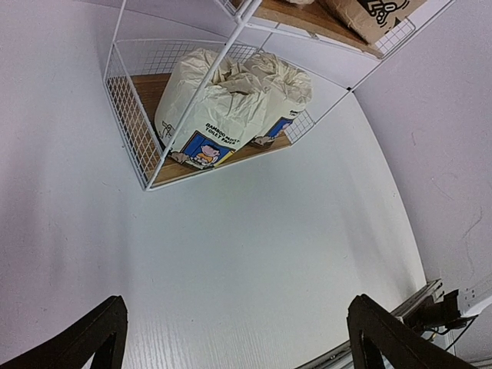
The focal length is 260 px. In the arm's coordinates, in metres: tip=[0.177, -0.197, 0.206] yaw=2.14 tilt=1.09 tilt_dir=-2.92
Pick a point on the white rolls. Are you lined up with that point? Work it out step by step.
White rolls: pixel (223, 108)
Going straight down, the gripper lands at: (135, 312)
Offset right in the image: about 0.029 m
Offset up in the image: about 0.195 m
Image right, in the arm's axes = (cos(yaw), sin(yaw)) = (cos(2.14), sin(2.14)) = (-0.539, 0.842)
Image up, in the arm's axes = (-sin(yaw), cos(yaw)) = (-0.842, -0.539)
Move = offset right * image right + offset up * image up = 0.029 * (-0.539, 0.842) + 0.195 * (-0.842, -0.539) = (-0.180, -0.081) m
Goal = tip + move = (0.177, -0.197) + (-0.180, -0.081) = (-0.003, -0.278) m
Distance to move = sqrt((-0.180)^2 + (-0.081)^2) = 0.197 m
Lined up (within 0.02 m)? 0.197 >= 0.02, so no
